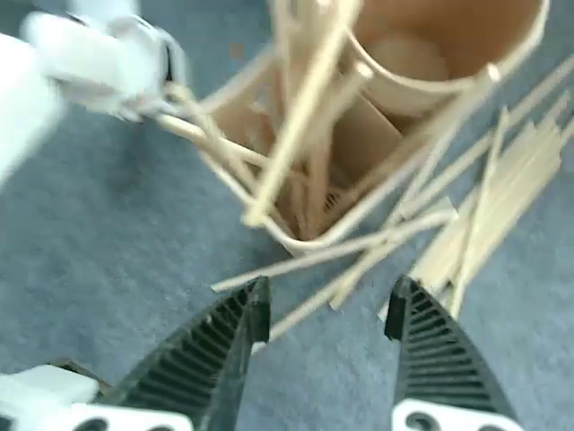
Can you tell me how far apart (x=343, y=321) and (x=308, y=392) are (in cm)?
5.8

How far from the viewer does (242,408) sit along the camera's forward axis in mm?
300

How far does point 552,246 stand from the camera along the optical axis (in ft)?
1.034

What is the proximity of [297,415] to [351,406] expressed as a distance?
0.132ft

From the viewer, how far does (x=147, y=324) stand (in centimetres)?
31.0

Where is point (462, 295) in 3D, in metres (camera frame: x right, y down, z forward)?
(0.126, 0.061, 0.310)

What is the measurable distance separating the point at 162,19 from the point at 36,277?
233mm

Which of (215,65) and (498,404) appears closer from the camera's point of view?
(498,404)

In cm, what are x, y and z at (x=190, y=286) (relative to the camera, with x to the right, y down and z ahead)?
(-8.3, 5.5, 31.4)

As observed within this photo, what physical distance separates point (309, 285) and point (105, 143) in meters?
0.201

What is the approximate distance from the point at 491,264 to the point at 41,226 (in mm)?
354

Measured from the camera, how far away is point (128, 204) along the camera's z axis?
323 mm

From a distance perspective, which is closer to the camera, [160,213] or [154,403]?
[154,403]

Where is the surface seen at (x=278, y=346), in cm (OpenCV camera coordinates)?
(-1.4, 9.8, 30.6)

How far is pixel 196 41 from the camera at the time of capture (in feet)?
1.111

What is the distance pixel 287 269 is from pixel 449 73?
0.582 feet

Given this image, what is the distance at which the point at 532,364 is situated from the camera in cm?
30.1

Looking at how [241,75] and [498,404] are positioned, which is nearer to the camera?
[498,404]

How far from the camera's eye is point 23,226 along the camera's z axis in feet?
1.056

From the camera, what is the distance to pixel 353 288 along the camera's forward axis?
0.313 m

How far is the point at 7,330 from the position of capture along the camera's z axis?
1.020ft
